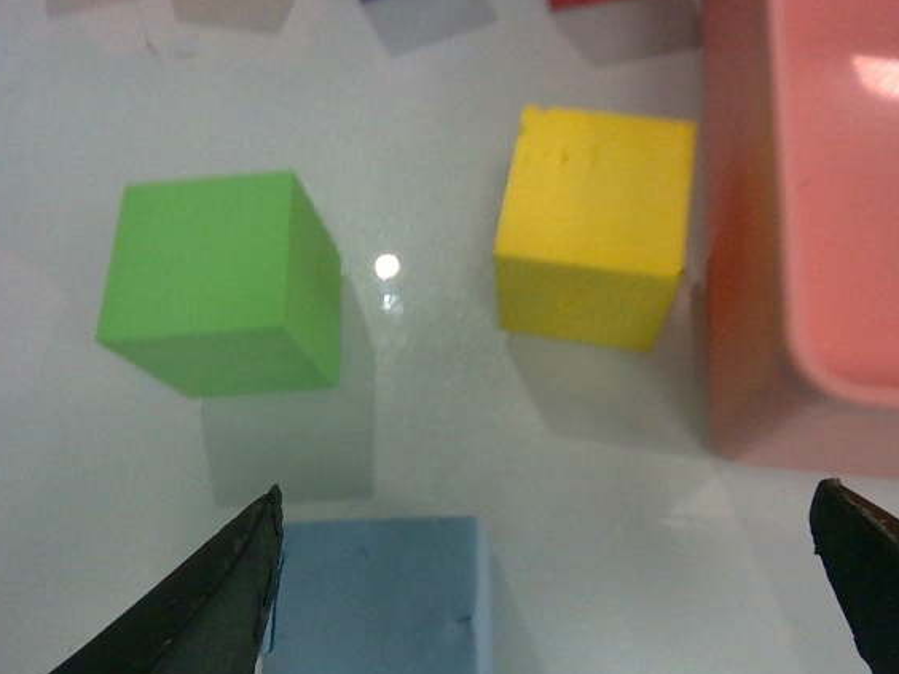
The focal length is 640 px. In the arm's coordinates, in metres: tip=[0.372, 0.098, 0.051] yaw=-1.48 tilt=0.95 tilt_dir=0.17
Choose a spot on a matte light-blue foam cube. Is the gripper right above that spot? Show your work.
Matte light-blue foam cube: pixel (376, 630)
Going straight down, the gripper lands at: (523, 582)
Gap right in the image ~ -0.038 m
Gap up in the image ~ -0.018 m
Image right, in the arm's axes = (cos(yaw), sin(yaw)) = (cos(-1.48), sin(-1.48)) = (0.091, -0.996)
Image up, in the arm's axes = (-sin(yaw), cos(yaw)) = (0.996, 0.091)
Move = gap right * image right + gap up * image up = -0.038 * (0.091, -0.996) + (-0.018) * (0.996, 0.091) = (-0.021, 0.036) m
Target = tip + move = (0.372, 0.098) + (-0.021, 0.036) = (0.351, 0.134) m
Length of the move = sqrt((-0.021)**2 + 0.036**2) = 0.042 m
Lined up (within 0.02 m)? 0.042 >= 0.02, so no
